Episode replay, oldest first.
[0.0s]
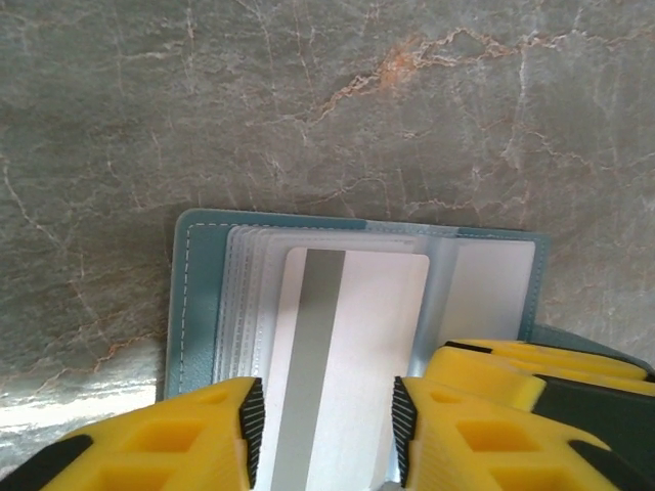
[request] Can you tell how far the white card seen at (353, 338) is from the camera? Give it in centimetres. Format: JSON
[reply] {"result_cm": 12}
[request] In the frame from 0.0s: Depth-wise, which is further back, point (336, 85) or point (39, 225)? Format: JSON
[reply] {"result": "point (336, 85)"}
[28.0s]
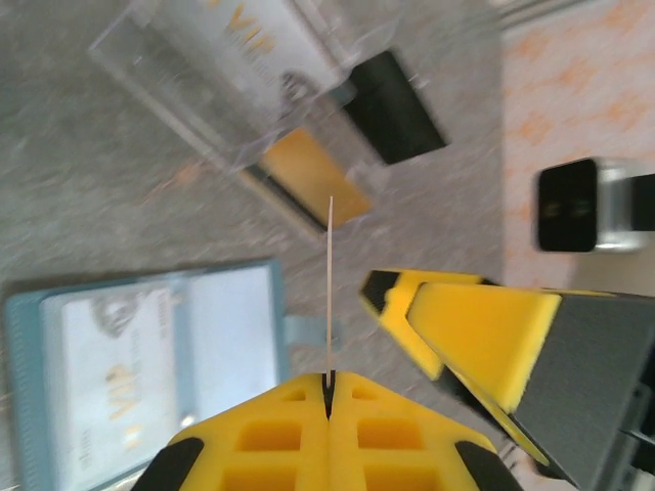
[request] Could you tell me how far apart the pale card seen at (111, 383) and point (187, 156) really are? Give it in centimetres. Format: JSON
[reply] {"result_cm": 13}
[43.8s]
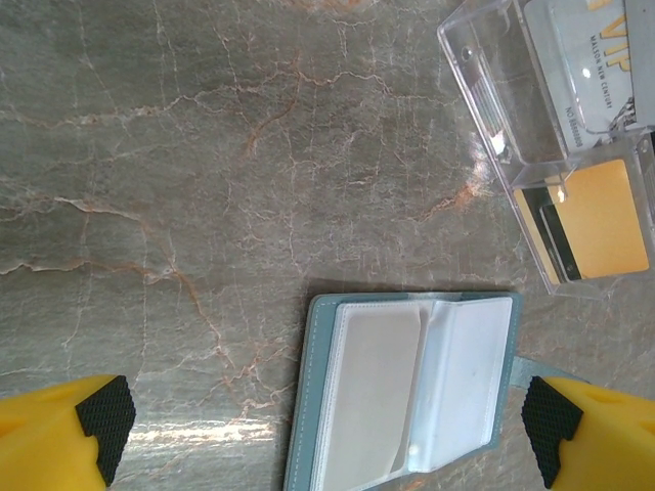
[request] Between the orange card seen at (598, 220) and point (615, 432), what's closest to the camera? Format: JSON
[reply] {"result": "point (615, 432)"}
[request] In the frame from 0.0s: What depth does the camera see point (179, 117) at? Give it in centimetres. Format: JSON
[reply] {"result_cm": 10}
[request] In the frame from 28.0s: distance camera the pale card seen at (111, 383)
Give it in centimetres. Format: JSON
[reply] {"result_cm": 20}
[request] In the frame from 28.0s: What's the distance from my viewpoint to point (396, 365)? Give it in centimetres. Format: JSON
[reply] {"result_cm": 41}
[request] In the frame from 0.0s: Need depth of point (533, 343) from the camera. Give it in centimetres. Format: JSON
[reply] {"result_cm": 15}
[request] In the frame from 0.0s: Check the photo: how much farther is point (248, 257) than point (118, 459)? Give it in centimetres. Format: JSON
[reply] {"result_cm": 5}
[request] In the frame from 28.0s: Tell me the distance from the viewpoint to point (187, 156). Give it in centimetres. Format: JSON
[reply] {"result_cm": 24}
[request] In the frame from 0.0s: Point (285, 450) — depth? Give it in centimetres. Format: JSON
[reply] {"result_cm": 12}
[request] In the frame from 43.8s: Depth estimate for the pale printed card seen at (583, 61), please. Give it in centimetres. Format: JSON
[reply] {"result_cm": 19}
